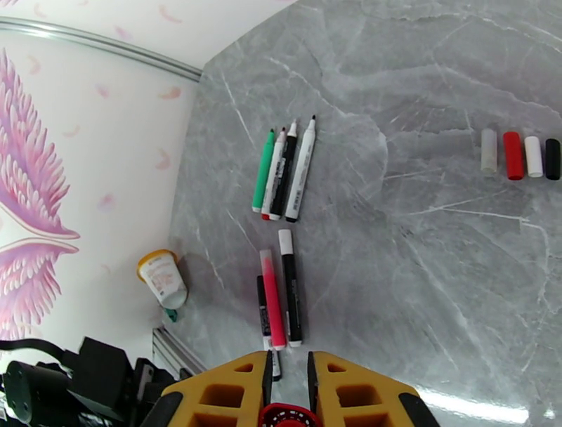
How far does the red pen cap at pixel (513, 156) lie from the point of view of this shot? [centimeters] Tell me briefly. In camera coordinates, the red pen cap at pixel (513, 156) has a depth of 18.1 cm.
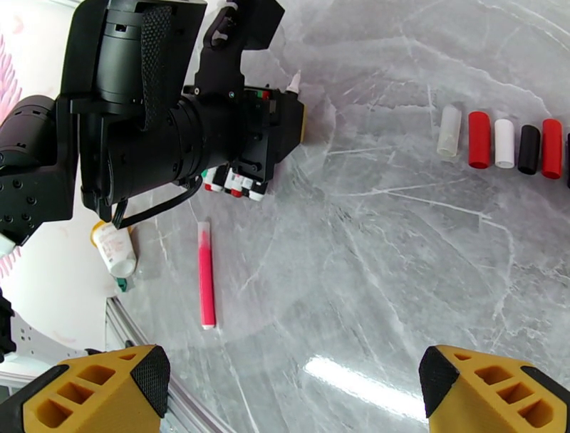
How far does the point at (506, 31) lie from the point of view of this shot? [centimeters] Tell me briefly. In camera coordinates, the point at (506, 31) has a depth of 16.0 cm.
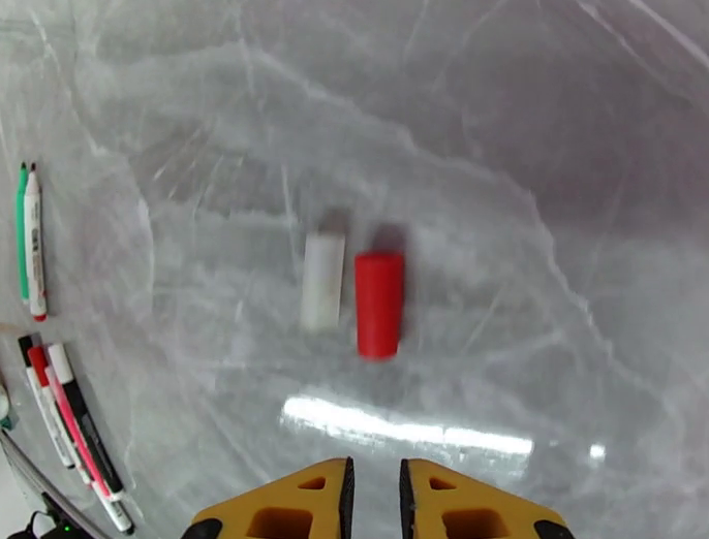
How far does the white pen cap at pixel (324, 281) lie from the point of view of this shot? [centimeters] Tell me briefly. In camera coordinates, the white pen cap at pixel (324, 281) has a depth of 16.9 cm.
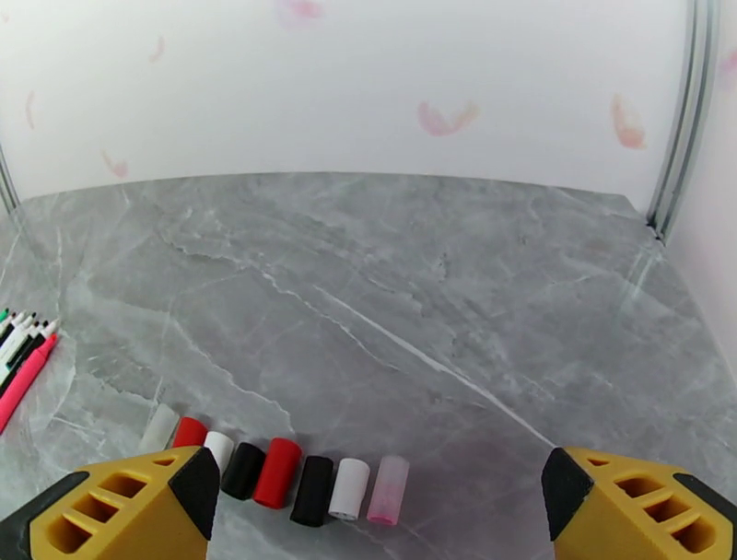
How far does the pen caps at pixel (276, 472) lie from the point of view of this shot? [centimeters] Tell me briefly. In camera coordinates, the pen caps at pixel (276, 472) has a depth of 17.7 cm.
